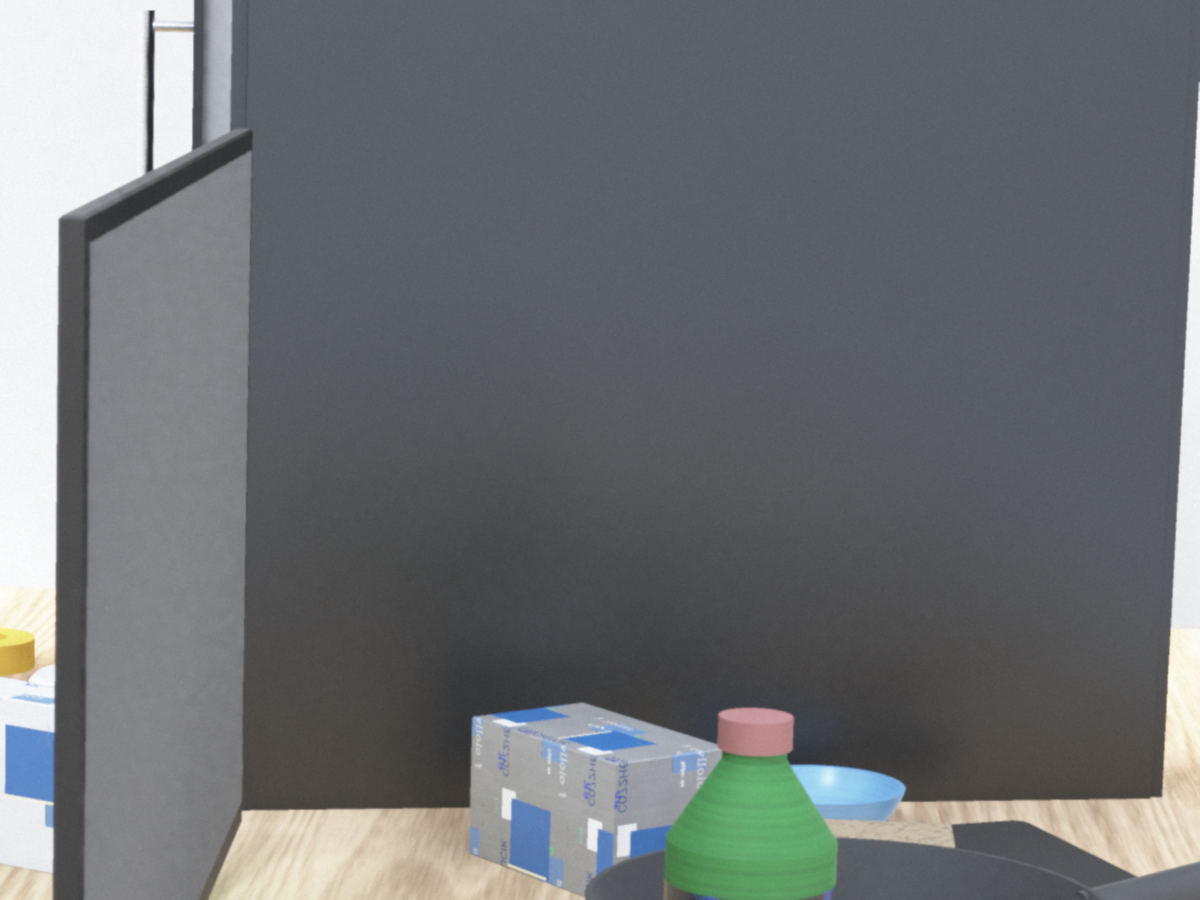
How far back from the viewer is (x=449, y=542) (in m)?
1.95

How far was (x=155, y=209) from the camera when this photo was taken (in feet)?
4.10

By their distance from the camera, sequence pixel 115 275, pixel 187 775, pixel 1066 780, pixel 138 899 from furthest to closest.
1. pixel 1066 780
2. pixel 187 775
3. pixel 138 899
4. pixel 115 275

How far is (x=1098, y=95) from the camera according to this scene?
77.99 inches

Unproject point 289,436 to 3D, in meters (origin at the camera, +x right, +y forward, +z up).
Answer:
(-0.165, 1.931, 0.007)

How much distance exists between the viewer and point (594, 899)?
1.64m

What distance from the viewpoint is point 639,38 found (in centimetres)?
193.3

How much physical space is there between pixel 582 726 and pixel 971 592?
274 mm

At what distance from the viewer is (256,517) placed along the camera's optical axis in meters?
1.93

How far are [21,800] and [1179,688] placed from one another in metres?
0.86

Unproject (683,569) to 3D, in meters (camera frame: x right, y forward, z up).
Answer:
(0.046, 1.979, -0.065)

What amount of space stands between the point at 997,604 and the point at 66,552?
0.99 meters

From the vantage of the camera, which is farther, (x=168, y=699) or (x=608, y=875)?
(x=608, y=875)

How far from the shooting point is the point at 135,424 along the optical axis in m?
1.21

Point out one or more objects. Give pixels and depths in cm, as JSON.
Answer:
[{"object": "bottle", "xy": [751, 822], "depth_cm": 142.9}]

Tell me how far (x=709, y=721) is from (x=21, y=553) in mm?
5293

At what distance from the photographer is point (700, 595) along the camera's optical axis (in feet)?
6.50

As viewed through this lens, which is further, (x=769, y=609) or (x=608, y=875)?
(x=769, y=609)
